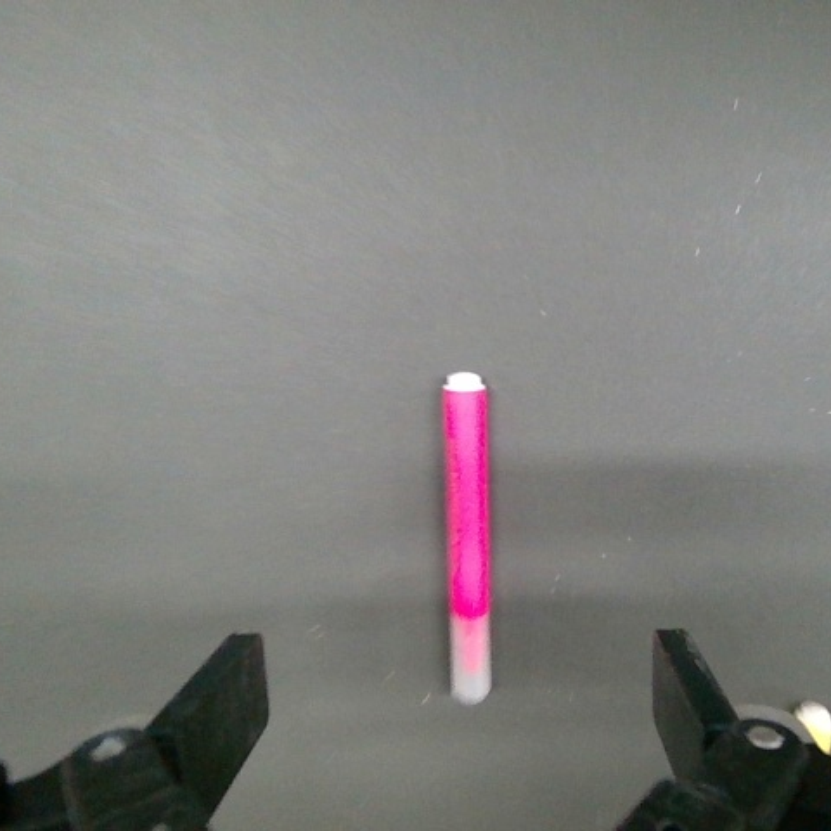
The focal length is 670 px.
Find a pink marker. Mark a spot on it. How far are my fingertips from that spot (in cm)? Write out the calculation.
Where the fingertips would meet: pixel (461, 676), depth ≈ 16.4 cm
Pink marker: pixel (466, 393), depth ≈ 26.5 cm
Forward = object depth - fingertip depth = 26.5 - 16.4 = 10.1 cm
Right of the fingertips ≈ -0.4 cm
Down from the fingertips ≈ -7.4 cm
Straight-line distance = √(forward² + right² + down²) = √(10.1² + (-0.4)² + (-7.4)²) = 12.5 cm
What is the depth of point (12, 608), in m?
0.263
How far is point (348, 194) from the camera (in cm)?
25.7
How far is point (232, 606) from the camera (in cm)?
27.3
